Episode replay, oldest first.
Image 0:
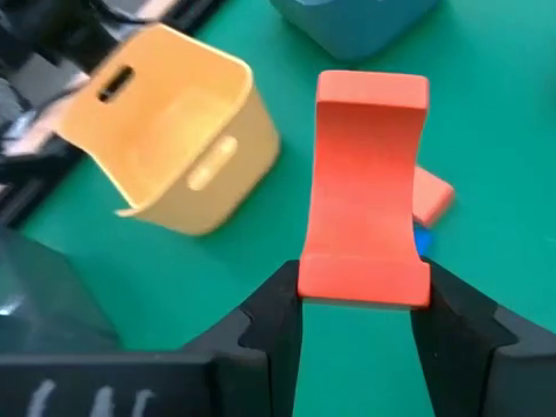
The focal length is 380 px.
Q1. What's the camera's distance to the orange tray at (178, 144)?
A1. 395mm

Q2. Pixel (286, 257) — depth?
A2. 285mm

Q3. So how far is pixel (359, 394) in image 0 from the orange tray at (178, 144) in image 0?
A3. 292mm

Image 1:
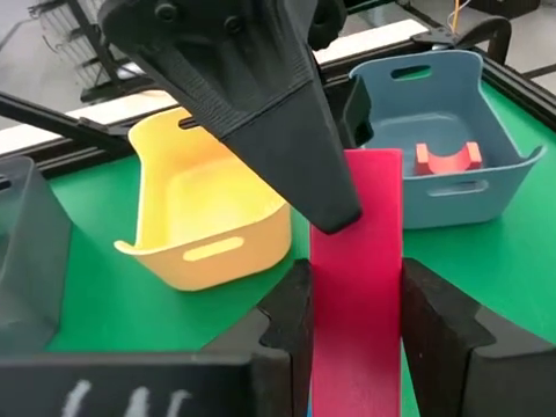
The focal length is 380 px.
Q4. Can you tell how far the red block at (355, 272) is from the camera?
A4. 97mm

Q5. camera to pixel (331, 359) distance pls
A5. 97mm

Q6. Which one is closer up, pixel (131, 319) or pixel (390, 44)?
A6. pixel (131, 319)

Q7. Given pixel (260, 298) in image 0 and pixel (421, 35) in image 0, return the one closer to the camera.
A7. pixel (260, 298) in image 0

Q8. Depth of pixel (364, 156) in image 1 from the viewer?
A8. 97mm

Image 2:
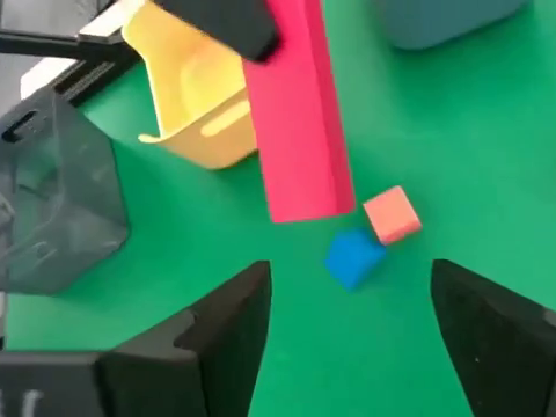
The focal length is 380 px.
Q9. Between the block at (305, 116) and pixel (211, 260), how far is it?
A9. 245mm

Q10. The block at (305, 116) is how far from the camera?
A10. 111mm

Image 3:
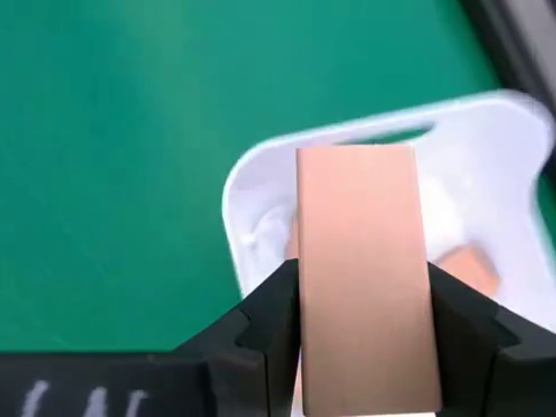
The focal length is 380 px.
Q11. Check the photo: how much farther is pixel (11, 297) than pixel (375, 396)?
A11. 129mm

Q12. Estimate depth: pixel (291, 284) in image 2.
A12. 291mm

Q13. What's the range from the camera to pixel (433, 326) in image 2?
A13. 231mm

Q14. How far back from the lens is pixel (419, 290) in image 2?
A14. 244mm

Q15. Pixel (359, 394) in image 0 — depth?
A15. 220mm

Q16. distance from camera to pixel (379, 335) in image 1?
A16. 96mm

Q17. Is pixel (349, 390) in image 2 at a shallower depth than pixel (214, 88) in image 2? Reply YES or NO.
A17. YES

